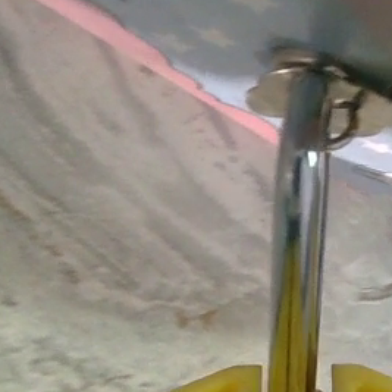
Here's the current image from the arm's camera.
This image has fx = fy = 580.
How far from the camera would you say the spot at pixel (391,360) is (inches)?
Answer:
7.9
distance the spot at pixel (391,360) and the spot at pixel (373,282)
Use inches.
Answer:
1.6
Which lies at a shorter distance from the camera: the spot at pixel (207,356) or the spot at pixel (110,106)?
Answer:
spot at pixel (110,106)
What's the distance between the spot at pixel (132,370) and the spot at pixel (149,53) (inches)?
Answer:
2.5
